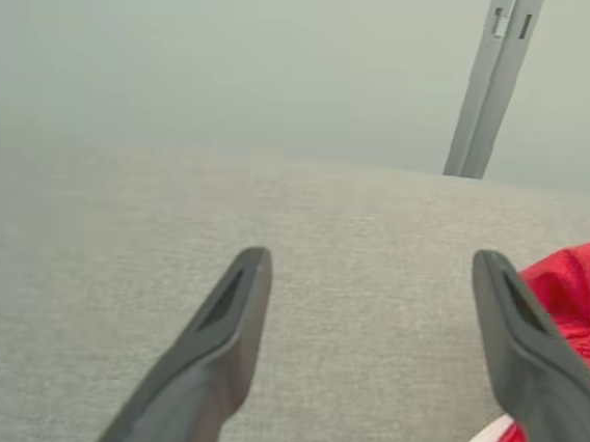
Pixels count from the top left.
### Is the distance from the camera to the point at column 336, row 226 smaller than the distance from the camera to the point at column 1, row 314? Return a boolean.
False

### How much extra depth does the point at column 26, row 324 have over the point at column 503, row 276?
16.4 centimeters

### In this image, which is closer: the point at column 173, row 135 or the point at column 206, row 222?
The point at column 206, row 222

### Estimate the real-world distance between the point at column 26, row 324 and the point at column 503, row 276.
24.0 centimeters

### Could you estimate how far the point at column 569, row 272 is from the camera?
21.5 centimeters

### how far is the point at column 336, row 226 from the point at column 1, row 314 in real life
20.7 centimeters

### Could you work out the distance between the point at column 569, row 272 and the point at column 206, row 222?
22.9 centimeters

